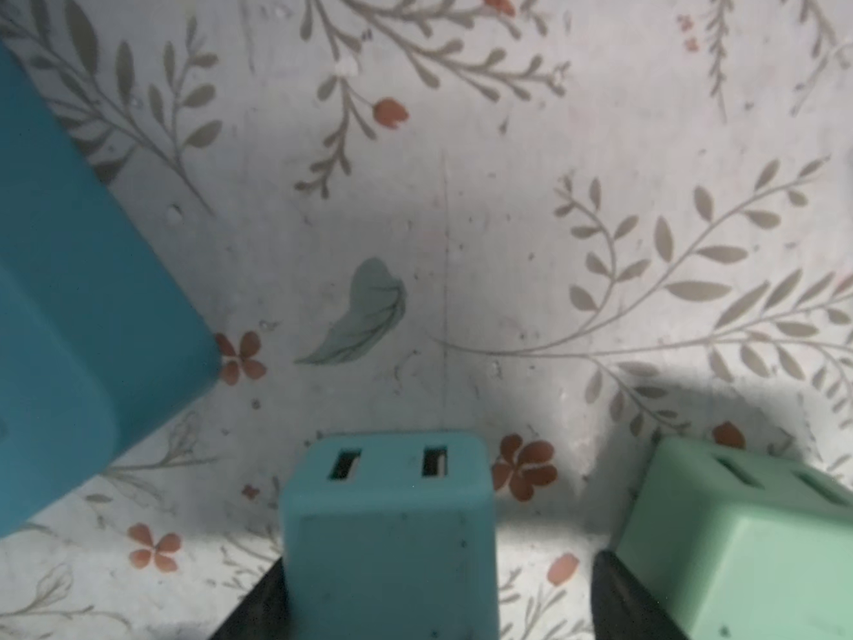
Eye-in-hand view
Relative to the photo, should the teal power strip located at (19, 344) be pushed down or up so it arrives at the teal plug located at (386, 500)?
down
Does steering the gripper right carry it toward the teal power strip? Reply YES or NO.
NO
Measured against the teal power strip, does the teal plug sit left or right in the frame?
right
